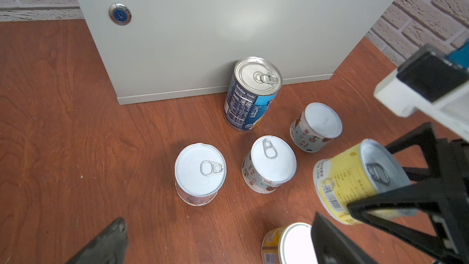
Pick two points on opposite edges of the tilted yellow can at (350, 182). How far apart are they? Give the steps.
Real size ≈ 9.5 cm
Edge pixels: (323, 205), (389, 152)
Apparent size = √((389 − 323)² + (205 − 152)²) = 85 px
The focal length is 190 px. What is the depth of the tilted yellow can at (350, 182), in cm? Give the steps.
Distance = focal length × real size ÷ apparent size = 190 × 9.5 ÷ 85 = 21.2 cm
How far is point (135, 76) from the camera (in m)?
0.331
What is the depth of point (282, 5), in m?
0.302
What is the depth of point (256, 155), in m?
0.299
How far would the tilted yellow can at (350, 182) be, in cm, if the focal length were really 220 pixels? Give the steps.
Distance = focal length × real size ÷ apparent size = 220 × 9.5 ÷ 85 = 24.6 cm
